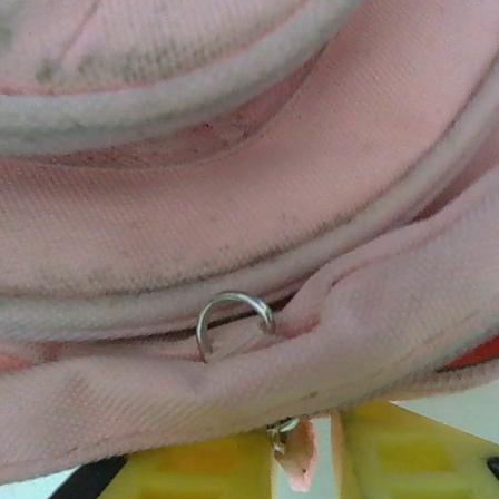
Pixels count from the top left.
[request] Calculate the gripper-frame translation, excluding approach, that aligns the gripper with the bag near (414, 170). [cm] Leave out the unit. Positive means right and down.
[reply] (1.8, -5.1)
